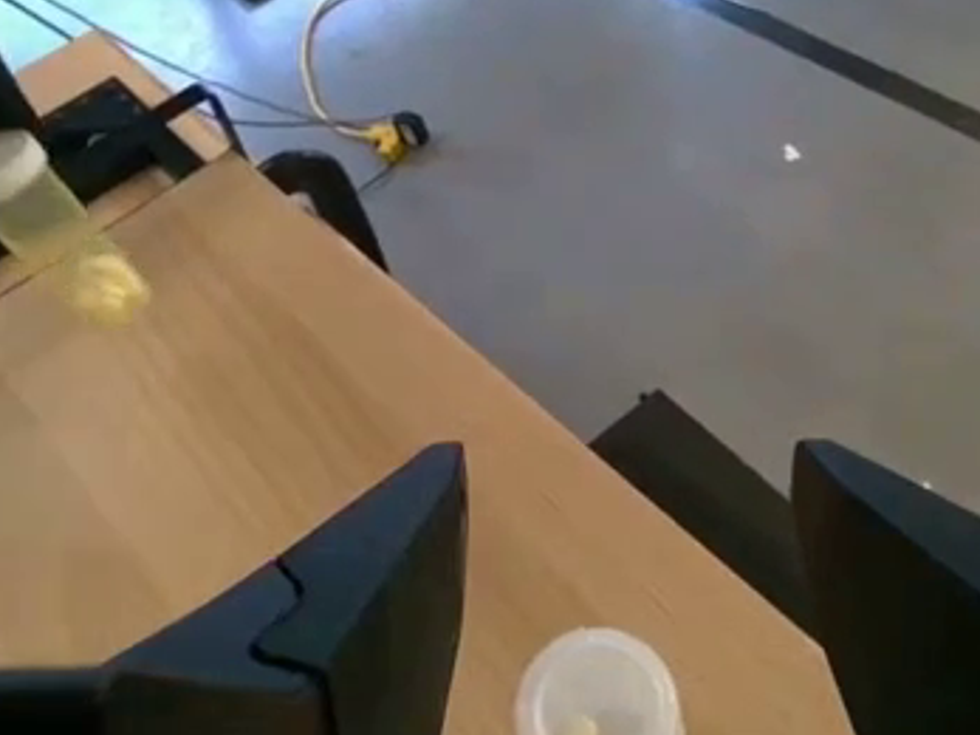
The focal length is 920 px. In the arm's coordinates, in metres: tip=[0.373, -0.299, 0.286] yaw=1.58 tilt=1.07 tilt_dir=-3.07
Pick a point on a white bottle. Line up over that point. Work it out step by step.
White bottle: pixel (597, 722)
Going straight down, the gripper lands at: (666, 707)
Offset right in the image: about -0.013 m
Offset up in the image: about -0.002 m
Image right, in the arm's axes = (cos(yaw), sin(yaw)) = (cos(1.58), sin(1.58)) = (-0.009, 1.000)
Image up, in the arm's axes = (-sin(yaw), cos(yaw)) = (-1.000, -0.009)
Move = offset right * image right + offset up * image up = -0.013 * (-0.009, 1.000) + (-0.002) * (-1.000, -0.009) = (0.002, -0.013) m
New position = tip + move = (0.373, -0.299) + (0.002, -0.013) = (0.375, -0.312) m
Length of the move = sqrt(0.002^2 + (-0.013)^2) = 0.013 m
Lined up already (within 0.02 m)? 0.013 < 0.02, so yes
